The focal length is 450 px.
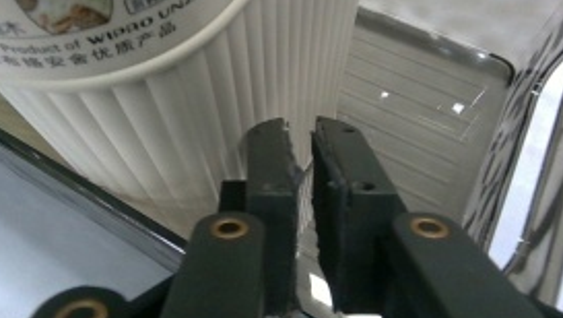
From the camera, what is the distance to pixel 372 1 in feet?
0.70

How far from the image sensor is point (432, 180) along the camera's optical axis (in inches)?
7.13

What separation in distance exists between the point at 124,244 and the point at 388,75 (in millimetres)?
132

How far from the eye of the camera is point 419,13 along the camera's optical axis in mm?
204

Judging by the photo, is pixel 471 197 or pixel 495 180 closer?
pixel 495 180

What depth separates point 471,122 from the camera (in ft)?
0.63

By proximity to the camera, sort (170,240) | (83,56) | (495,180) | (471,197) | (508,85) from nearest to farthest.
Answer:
1. (83,56)
2. (170,240)
3. (495,180)
4. (471,197)
5. (508,85)

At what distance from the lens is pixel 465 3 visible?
19.0cm

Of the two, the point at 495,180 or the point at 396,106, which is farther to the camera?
the point at 396,106

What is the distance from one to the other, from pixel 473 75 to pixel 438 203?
0.06 m

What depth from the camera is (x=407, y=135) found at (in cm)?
18.9

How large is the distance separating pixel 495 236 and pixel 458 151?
0.04 metres

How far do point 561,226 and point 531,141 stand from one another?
106mm

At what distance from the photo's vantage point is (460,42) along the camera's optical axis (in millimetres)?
206

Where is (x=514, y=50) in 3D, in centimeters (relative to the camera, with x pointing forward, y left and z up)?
(19.5, -10.1, 4.7)

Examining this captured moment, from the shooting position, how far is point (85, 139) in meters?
0.07

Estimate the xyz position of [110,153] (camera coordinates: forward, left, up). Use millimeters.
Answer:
(79, 31, 1)

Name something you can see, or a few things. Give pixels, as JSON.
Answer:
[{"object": "ribbed cream bottle", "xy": [163, 17]}]
